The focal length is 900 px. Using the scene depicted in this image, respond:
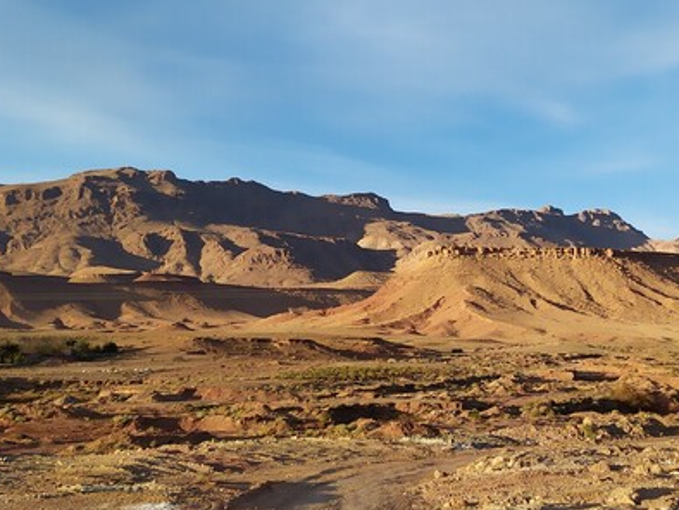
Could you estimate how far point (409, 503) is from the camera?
2018 centimetres

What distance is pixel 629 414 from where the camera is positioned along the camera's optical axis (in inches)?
1484

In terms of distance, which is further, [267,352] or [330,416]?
[267,352]

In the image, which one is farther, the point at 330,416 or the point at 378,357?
the point at 378,357

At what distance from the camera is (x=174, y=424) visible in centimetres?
3644

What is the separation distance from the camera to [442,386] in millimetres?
50509

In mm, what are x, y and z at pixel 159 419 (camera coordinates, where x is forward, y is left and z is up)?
(37810, 7089, -6612)

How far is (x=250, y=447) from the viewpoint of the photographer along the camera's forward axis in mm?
29587

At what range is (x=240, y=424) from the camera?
35.8m

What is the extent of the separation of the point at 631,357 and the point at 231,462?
48765mm

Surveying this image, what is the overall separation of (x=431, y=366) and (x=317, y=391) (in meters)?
16.7

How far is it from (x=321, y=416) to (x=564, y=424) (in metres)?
9.77

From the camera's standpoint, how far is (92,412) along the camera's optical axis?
4021 centimetres

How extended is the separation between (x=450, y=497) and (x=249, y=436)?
44.8 feet

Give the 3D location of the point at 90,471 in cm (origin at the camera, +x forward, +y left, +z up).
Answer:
(2439, 627, -553)

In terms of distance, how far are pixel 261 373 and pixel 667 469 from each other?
120 ft

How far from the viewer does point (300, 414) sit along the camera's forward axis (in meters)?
37.8

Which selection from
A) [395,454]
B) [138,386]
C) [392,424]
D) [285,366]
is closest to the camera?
[395,454]

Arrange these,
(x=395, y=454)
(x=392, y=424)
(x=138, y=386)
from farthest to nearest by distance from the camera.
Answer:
(x=138, y=386) → (x=392, y=424) → (x=395, y=454)

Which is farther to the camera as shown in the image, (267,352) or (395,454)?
(267,352)

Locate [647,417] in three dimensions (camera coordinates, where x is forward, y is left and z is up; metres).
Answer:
(35.33, -12.40, -6.62)

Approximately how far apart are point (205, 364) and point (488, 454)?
3872 centimetres

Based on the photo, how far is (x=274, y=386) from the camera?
49634 mm
